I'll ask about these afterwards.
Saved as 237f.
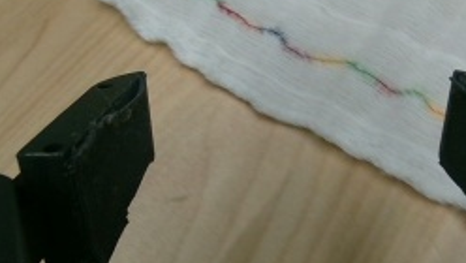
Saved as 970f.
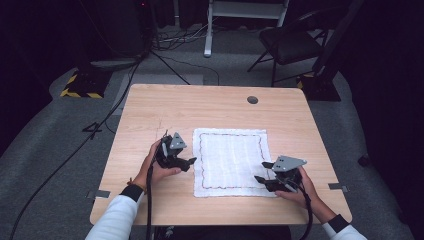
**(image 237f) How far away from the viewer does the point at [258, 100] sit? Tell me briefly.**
Roughly 15.5 centimetres from the viewpoint.

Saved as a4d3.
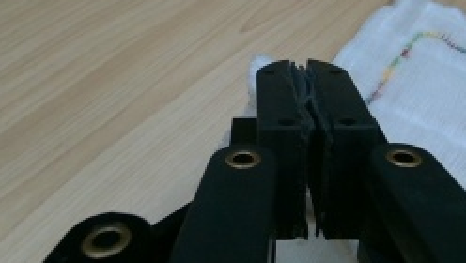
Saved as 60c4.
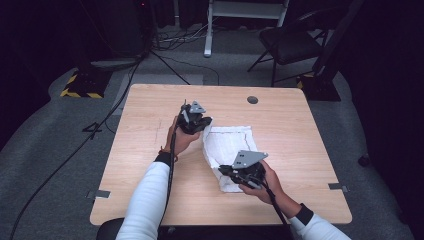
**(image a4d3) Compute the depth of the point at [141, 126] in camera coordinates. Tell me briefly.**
20.6 centimetres from the camera.

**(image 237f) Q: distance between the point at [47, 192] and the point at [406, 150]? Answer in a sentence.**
It comes to 11.3 centimetres.

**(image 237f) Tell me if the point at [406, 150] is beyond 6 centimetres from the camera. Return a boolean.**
True

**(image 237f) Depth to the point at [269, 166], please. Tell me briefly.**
Estimated at 14.4 centimetres.

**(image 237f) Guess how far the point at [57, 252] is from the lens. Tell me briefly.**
Around 7.4 centimetres.

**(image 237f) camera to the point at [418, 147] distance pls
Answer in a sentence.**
That's 13.8 centimetres.

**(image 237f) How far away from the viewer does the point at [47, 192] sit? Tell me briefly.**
7.0 centimetres, roughly.

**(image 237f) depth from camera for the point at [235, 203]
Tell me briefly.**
14.0 centimetres or so.

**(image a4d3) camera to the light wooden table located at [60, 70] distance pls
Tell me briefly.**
Roughly 23.0 centimetres.

